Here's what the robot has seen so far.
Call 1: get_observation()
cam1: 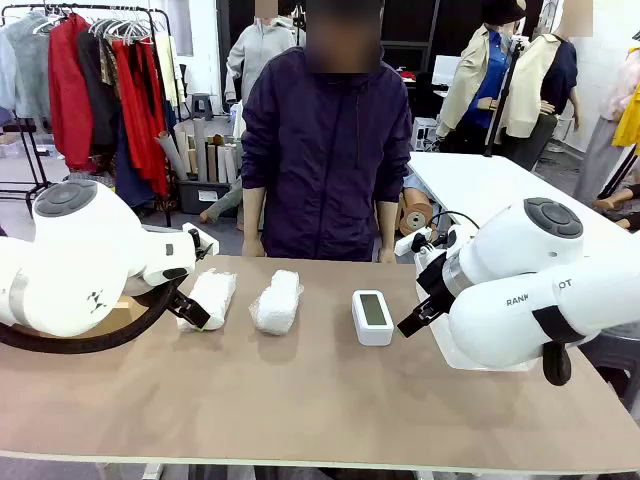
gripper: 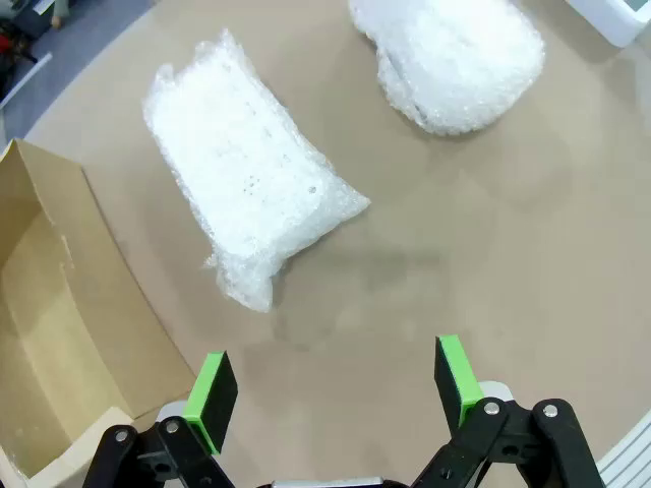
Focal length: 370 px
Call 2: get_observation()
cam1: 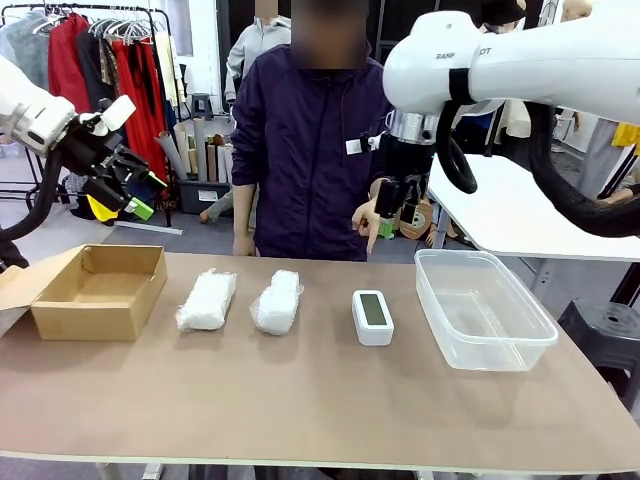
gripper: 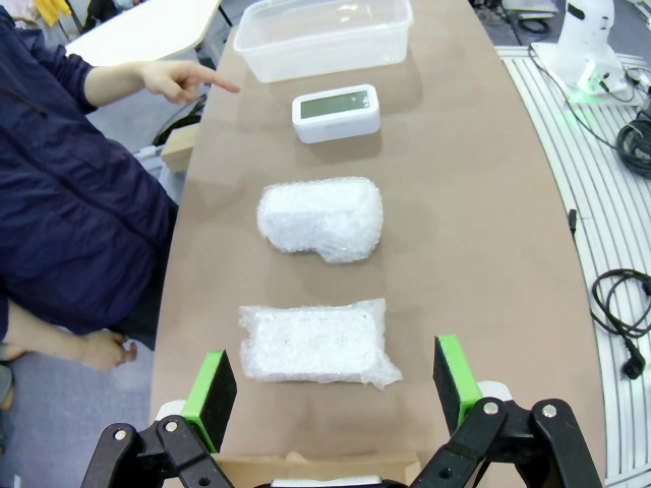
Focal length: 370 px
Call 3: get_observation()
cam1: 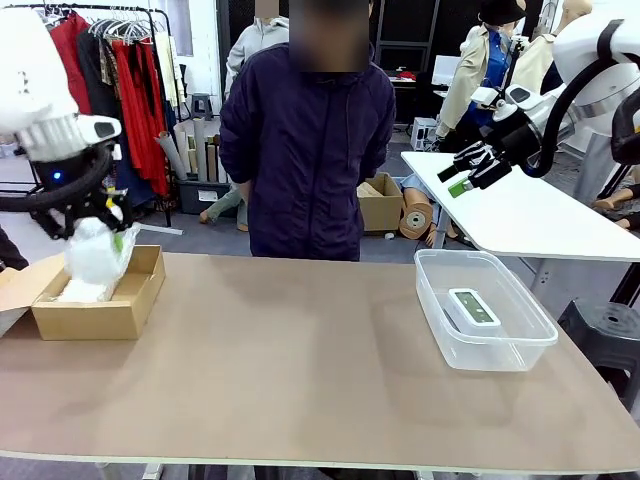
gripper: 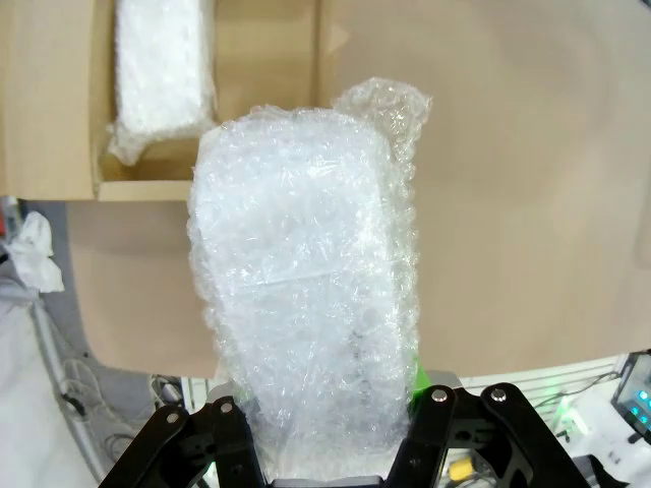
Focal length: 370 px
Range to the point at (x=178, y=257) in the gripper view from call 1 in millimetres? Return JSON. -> {"result_mm": 270}
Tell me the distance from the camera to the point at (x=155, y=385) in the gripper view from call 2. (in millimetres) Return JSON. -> {"result_mm": 462}
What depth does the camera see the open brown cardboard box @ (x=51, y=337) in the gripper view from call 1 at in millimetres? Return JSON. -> {"result_mm": 282}
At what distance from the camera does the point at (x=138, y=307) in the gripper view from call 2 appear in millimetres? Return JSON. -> {"result_mm": 628}
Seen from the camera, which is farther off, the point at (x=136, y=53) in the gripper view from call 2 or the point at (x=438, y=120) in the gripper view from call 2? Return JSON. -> {"result": "point at (x=136, y=53) in the gripper view from call 2"}
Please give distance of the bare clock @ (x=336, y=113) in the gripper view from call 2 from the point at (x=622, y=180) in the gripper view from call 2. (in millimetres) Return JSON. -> {"result_mm": 605}
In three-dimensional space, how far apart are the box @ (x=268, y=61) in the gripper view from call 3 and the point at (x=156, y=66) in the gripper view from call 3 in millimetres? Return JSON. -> {"result_mm": 106}
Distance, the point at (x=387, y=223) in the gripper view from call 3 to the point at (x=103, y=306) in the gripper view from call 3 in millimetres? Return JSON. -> {"result_mm": 394}
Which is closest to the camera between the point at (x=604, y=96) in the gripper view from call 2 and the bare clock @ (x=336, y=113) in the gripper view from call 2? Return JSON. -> {"result": "bare clock @ (x=336, y=113) in the gripper view from call 2"}
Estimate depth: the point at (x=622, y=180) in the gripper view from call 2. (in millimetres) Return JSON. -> {"result_mm": 588}
